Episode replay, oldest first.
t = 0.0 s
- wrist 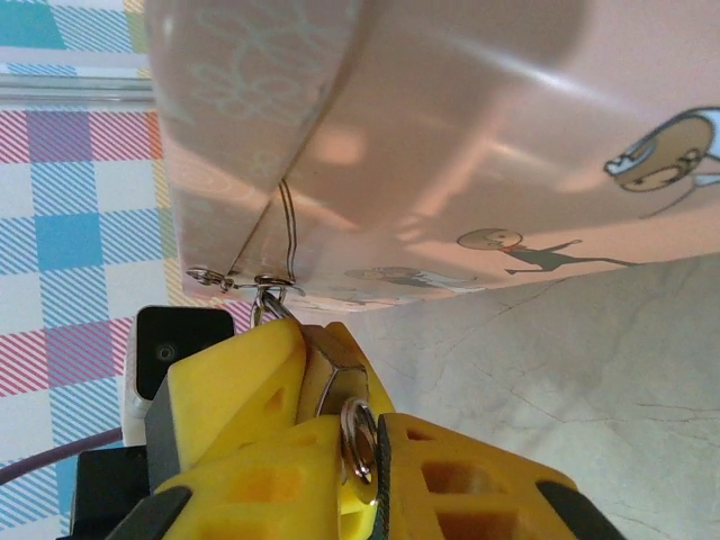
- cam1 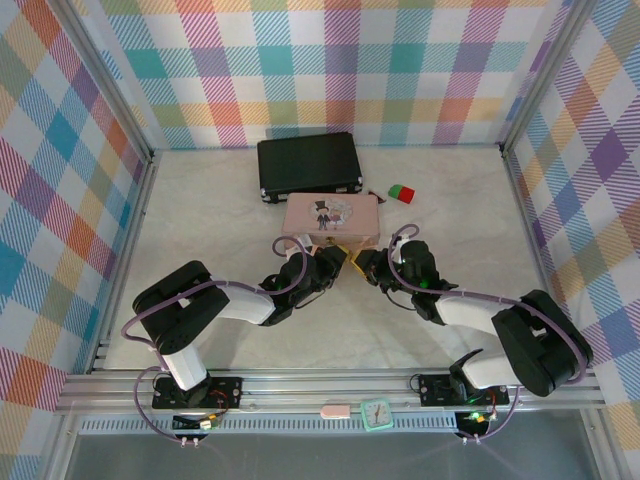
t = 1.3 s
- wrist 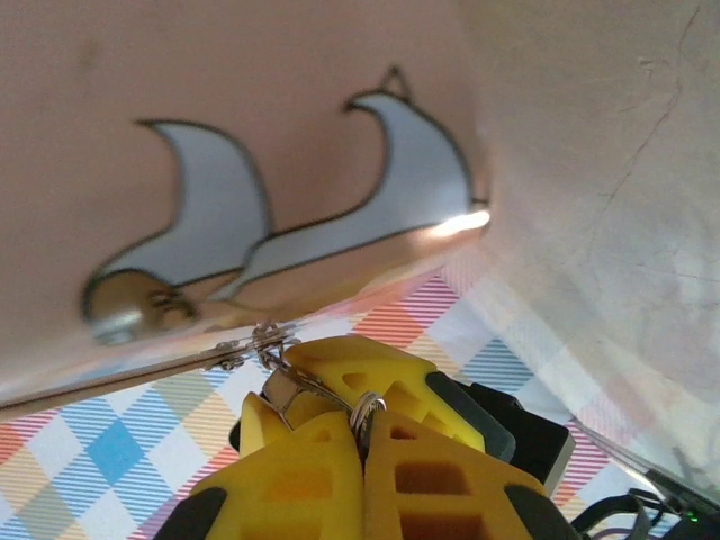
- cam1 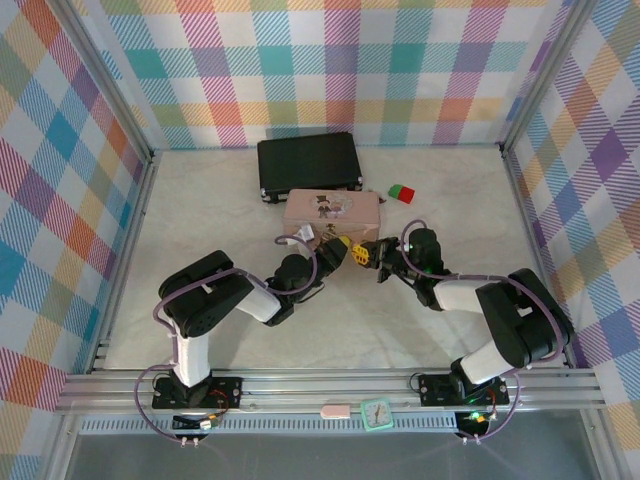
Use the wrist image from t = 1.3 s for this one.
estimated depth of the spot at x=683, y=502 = 42.8 cm.
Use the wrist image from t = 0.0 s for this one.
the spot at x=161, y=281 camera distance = 71.4 cm.
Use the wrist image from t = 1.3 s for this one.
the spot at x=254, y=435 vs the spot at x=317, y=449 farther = The spot at x=254, y=435.
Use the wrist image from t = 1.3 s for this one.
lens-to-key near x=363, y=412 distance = 8.7 cm.
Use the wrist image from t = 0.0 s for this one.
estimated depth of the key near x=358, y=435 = 8.6 cm.
